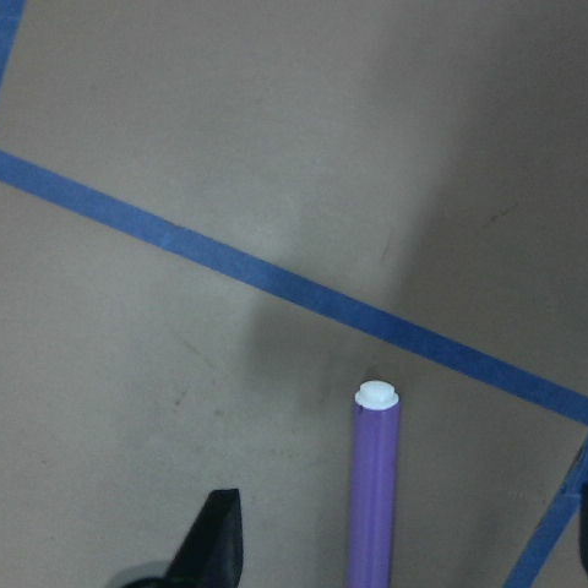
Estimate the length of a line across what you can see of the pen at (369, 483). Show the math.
Real size ~ 1.6 cm
Opposite edges: (351, 483), (395, 485)
Size in pixels = sqrt((395 - 351)**2 + (485 - 483)**2) = 44 px
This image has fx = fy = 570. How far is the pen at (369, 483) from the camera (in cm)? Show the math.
Depth = focal length * real size / size in pixels = 570 * 1.6 / 44 = 20.7 cm
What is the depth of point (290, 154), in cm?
19.1
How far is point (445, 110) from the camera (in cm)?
18.7
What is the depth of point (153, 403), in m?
0.210
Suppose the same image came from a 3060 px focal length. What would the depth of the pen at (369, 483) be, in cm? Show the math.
Depth = focal length * real size / size in pixels = 3060 * 1.6 / 44 = 111.3 cm
